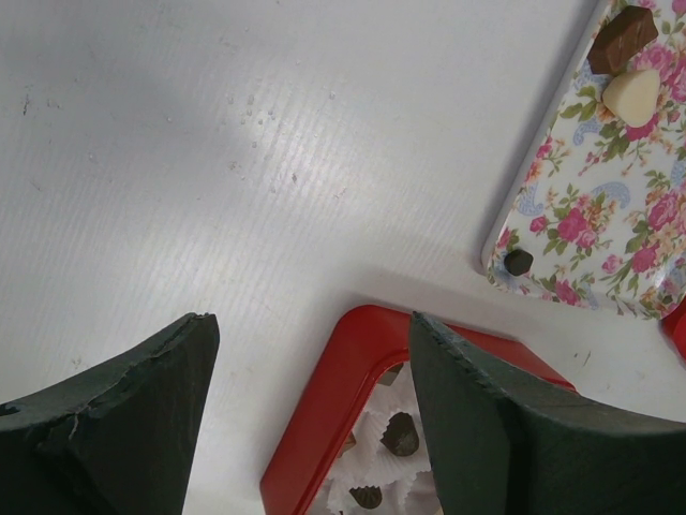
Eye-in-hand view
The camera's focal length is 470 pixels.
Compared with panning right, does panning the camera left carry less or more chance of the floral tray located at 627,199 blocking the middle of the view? Less
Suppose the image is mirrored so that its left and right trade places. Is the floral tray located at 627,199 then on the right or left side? Left
